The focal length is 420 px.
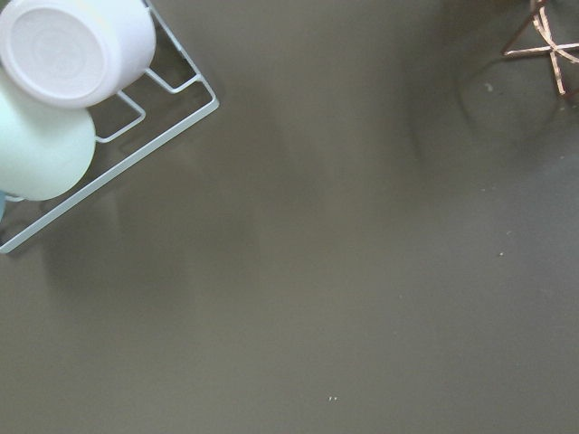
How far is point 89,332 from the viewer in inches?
13.54

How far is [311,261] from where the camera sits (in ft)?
1.109

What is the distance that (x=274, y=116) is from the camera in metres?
0.352

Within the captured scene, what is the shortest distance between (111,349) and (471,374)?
0.933 feet

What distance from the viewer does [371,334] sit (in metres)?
0.329

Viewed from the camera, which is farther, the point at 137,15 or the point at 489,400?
the point at 489,400

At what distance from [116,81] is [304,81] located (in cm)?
17.5

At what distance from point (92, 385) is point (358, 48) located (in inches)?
13.91

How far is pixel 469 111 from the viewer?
342 mm

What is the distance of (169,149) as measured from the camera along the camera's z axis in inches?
14.01

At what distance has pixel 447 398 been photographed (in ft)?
1.051

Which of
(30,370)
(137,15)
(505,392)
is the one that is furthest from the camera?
(30,370)

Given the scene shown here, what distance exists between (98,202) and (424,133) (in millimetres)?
277

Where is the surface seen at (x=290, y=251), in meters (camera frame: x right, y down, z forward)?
(0.001, 0.026, 0.340)

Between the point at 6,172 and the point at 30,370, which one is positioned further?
the point at 30,370

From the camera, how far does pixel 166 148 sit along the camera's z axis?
1.169 feet

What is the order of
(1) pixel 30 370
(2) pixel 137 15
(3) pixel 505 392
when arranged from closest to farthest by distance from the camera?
(2) pixel 137 15 < (3) pixel 505 392 < (1) pixel 30 370

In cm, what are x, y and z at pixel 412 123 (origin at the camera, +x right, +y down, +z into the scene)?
(10.1, -7.9, 34.4)

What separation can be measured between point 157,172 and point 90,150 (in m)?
0.091

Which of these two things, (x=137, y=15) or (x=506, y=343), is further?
(x=506, y=343)

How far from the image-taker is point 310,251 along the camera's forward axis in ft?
1.111

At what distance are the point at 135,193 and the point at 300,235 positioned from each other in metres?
0.144

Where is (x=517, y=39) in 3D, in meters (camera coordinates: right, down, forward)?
(0.188, -0.149, 0.346)
